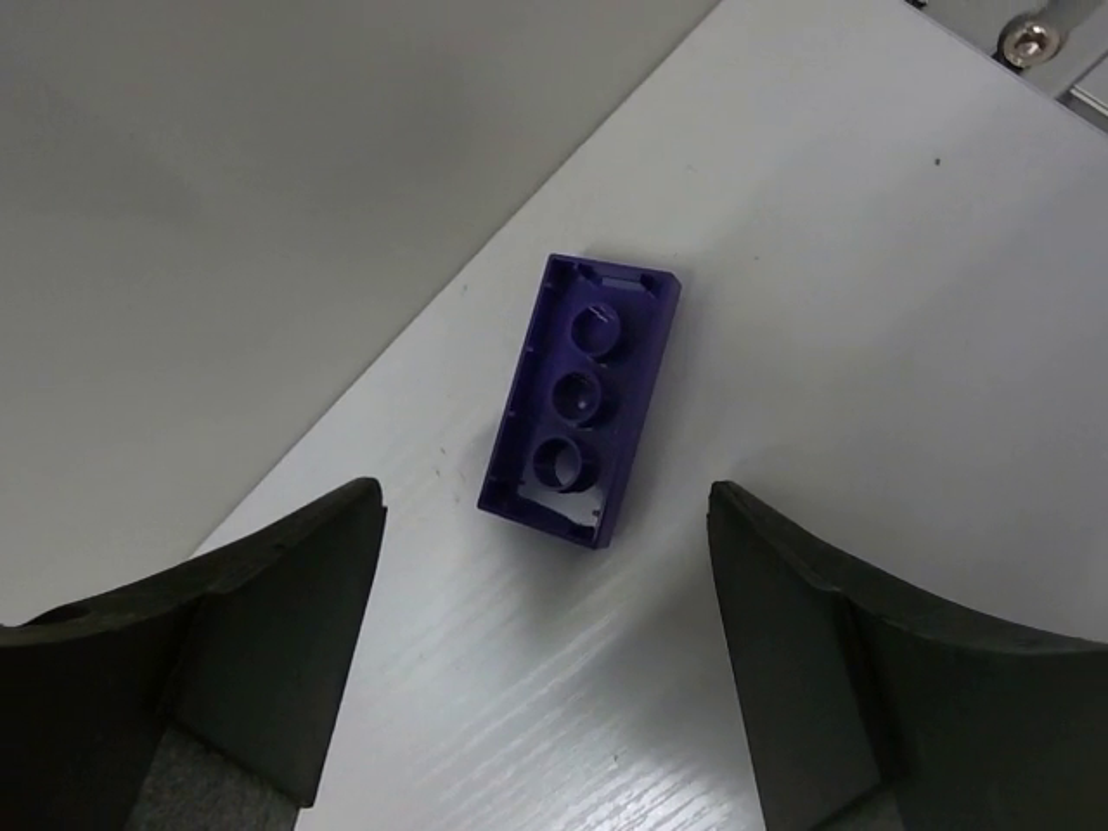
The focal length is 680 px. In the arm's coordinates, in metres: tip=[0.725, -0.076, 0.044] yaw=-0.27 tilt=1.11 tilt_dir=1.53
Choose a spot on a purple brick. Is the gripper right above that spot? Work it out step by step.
Purple brick: pixel (580, 399)
Where the gripper would land: (567, 501)
Gap right in the picture ≈ 0.005 m
Gap up in the picture ≈ 0.023 m
Picture right, in the arm's axes = (cos(yaw), sin(yaw)) = (cos(-0.27), sin(-0.27)) = (0.964, -0.267)
Picture up, in the arm's axes = (-sin(yaw), cos(yaw)) = (0.267, 0.964)
Move = gap right × picture right + gap up × picture up = 0.005 × (0.964, -0.267) + 0.023 × (0.267, 0.964) = (0.011, 0.021) m
Target = tip + move = (0.725, -0.076) + (0.011, 0.021) = (0.736, -0.055) m
Distance to move = √(0.011² + 0.021²) = 0.024 m
Lined up (within 0.02 m)? 0.024 ≥ 0.02, so no
